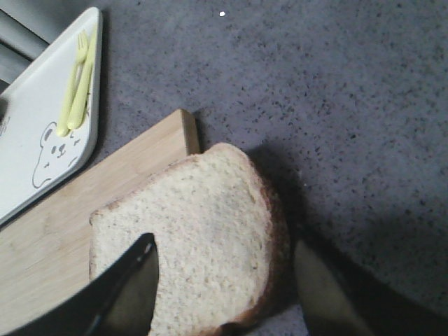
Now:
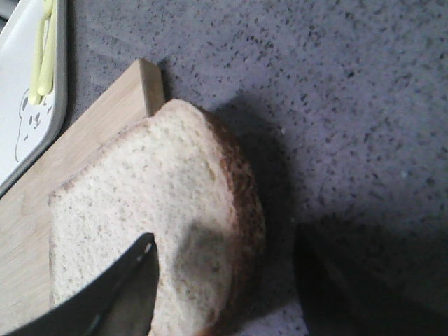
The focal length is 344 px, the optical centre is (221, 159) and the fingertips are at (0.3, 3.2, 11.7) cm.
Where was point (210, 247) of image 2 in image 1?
[250, 252]
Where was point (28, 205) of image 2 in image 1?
[52, 225]
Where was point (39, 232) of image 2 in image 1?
[65, 249]
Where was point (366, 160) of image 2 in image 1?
[363, 196]
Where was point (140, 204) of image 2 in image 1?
[187, 220]
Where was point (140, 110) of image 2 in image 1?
[180, 149]
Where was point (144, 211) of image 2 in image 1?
[191, 226]
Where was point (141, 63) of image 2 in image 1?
[182, 111]
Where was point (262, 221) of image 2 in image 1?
[288, 235]
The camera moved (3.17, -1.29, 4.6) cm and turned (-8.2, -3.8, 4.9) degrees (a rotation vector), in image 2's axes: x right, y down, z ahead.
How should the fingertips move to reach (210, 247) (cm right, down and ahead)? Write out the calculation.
In image 1: (250, 252)
Lens distortion: small
Corrected for the turn = (250, 252) rotated by (8.2, 3.8, -4.9) degrees = (278, 198)
Shift in x = 278 - 210 = 68 px
Pixels from centre = 278 - 221 = 57 px
Depth = (focal length * move right - pixels from centre * move ahead) / shift = (344 * 3.17 - 57 * 4.6) / 68 = (1090.48 - 262.2) / 68 = 828.28 / 68 = 12.2 cm
Right of the camera = (x - centre x) * depth / focal length = (210 - 221) * 12.2 / 344 = -0.4 cm
Down from the camera = (y - centre y) * depth / focal length = (247 - 159) * 12.2 / 344 = 3.1 cm
From the fingertips = (right, down, depth) - fingertips = (-0.4, 3.1, 12.2) - (0.3, 3.2, 11.7) = (-0.7, -0.1, 0.5) cm
Between the fingers? maybe
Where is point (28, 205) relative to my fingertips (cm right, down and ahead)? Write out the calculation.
In image 1: (52, 225)
Lens distortion: small
Corrected for the turn = (52, 225) rotated by (8.2, 3.8, -4.9) degrees = (86, 186)
Shift in x = 86 - 28 = 58 px
Pixels from centre = 86 - 221 = -135 px
Depth = (focal length * move right - pixels from centre * move ahead) / shift = (344 * 3.17 - (-135) * 4.6) / 58 = (1090.48 - (-621)) / 58 = 1711.48 / 58 = 29.5 cm
Right of the camera: about -16.4 cm
Down from the camera: about 3.9 cm
From the fingertips = (right, down, depth) - fingertips = (-16.4, 3.9, 29.5) - (0.3, 3.2, 11.7) = (-16.7, 0.7, 17.8) cm
Between the fingers? no
